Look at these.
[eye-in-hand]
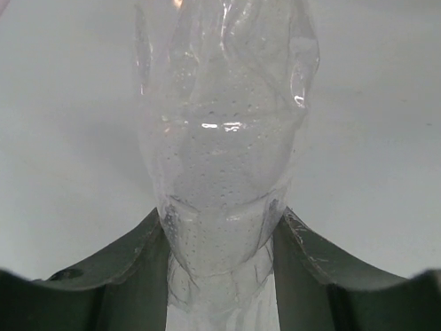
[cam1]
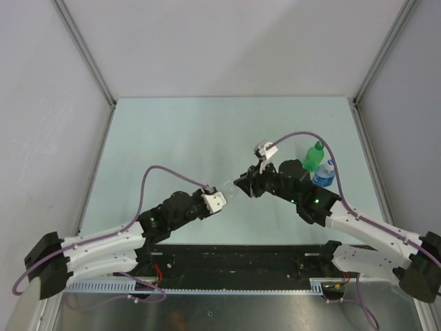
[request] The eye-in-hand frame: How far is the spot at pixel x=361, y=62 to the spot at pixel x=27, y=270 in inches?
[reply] 14.6in
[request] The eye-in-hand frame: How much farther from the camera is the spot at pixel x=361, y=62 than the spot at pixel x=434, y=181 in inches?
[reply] 1.8in
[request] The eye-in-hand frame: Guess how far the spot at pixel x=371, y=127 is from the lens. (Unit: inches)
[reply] 10.0in
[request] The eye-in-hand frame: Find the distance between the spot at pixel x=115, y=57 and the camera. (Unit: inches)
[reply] 15.7in
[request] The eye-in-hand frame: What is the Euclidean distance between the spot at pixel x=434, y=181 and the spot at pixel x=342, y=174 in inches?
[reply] 2.4in
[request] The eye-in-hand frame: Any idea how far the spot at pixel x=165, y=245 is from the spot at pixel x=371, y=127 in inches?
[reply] 7.7in
